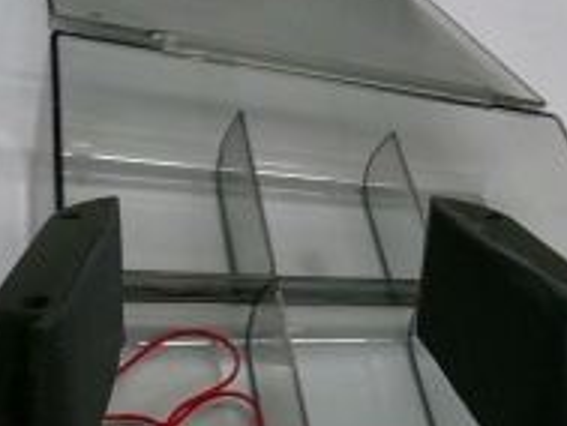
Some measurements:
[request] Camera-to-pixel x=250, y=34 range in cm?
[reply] 22.5
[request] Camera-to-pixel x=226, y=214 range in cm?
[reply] 21.3
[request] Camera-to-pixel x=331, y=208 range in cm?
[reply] 23.9
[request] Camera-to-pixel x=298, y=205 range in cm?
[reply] 23.3
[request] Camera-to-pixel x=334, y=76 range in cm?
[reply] 21.2
